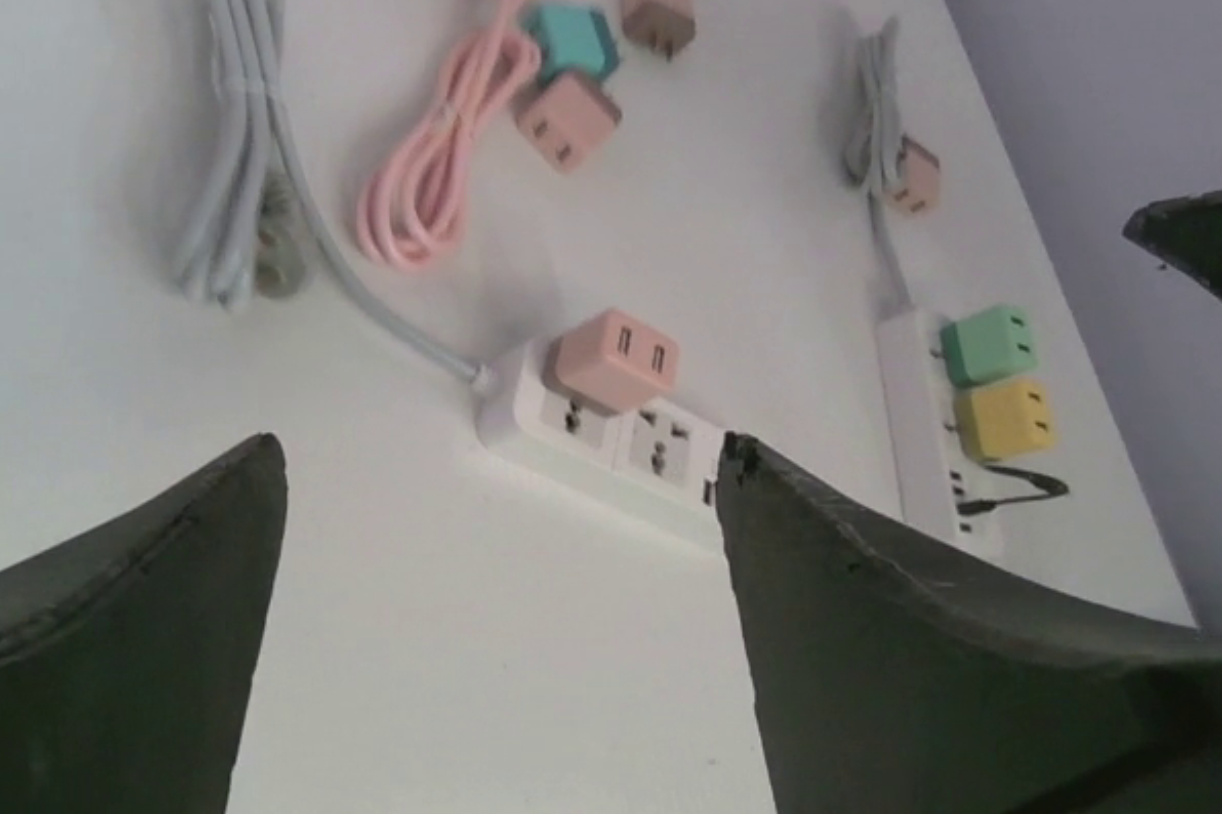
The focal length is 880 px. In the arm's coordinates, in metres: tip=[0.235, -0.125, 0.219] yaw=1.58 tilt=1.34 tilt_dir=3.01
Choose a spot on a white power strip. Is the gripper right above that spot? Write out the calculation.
White power strip: pixel (640, 460)
Spot straight below the gripper: (210, 603)
Gap right in the image ≈ 0.178 m
Gap up in the image ≈ 0.071 m
Image right, in the arm's axes = (cos(yaw), sin(yaw)) = (cos(1.58), sin(1.58)) = (-0.009, 1.000)
Image up, in the arm's axes = (-sin(yaw), cos(yaw)) = (-1.000, -0.009)
Move = gap right · image right + gap up · image up = 0.178 · (-0.009, 1.000) + 0.071 · (-1.000, -0.009) = (-0.073, 0.177) m
Goal = tip + move = (0.235, -0.125) + (-0.073, 0.177) = (0.162, 0.052) m
Distance to move = √((-0.073)² + 0.177²) = 0.191 m
Lined up (within 0.02 m)? 0.191 ≥ 0.02, so no
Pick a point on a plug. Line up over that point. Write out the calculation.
Plug: pixel (573, 115)
Spot straight below the gripper: (210, 603)
Gap right in the image ≈ 0.150 m
Gap up in the image ≈ 0.258 m
Image right, in the arm's axes = (cos(yaw), sin(yaw)) = (cos(1.58), sin(1.58)) = (-0.009, 1.000)
Image up, in the arm's axes = (-sin(yaw), cos(yaw)) = (-1.000, -0.009)
Move = gap right · image right + gap up · image up = 0.150 · (-0.009, 1.000) + 0.258 · (-1.000, -0.009) = (-0.259, 0.148) m
Goal = tip + move = (0.235, -0.125) + (-0.259, 0.148) = (-0.024, 0.023) m
Distance to move = √((-0.259)² + 0.148²) = 0.298 m
Lined up already (within 0.02 m)? 0.298 ≥ 0.02, so no
